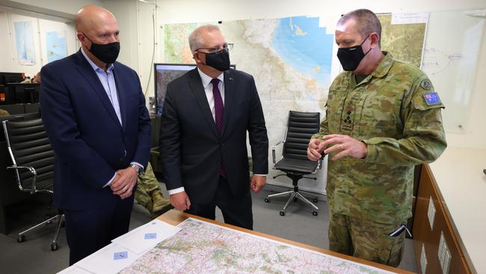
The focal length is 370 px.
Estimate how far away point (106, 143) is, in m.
1.639
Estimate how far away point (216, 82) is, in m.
1.776
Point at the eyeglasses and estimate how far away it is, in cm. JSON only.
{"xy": [217, 49], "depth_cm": 171.8}
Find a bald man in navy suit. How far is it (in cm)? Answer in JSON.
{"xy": [94, 134], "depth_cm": 161.3}
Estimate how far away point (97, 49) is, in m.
1.613
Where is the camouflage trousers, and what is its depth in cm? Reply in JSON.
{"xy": [365, 239], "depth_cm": 147.3}
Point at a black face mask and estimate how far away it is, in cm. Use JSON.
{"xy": [105, 51], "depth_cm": 162.7}
